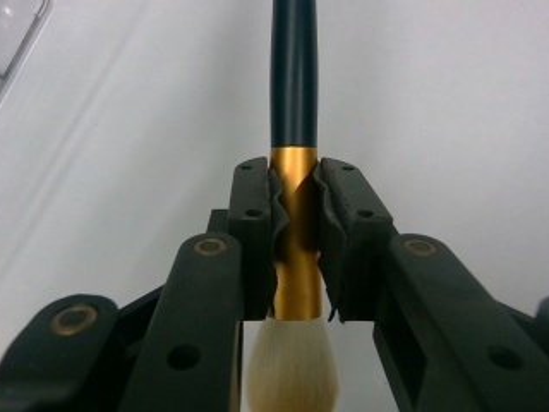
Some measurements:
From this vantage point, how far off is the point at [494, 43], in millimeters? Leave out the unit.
145
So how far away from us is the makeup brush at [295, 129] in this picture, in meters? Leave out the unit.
0.094
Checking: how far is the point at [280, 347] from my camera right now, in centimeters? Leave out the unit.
9.8
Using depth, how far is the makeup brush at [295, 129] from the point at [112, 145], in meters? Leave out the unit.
0.101
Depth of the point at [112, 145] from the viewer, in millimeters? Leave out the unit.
160
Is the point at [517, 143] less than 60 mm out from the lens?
No
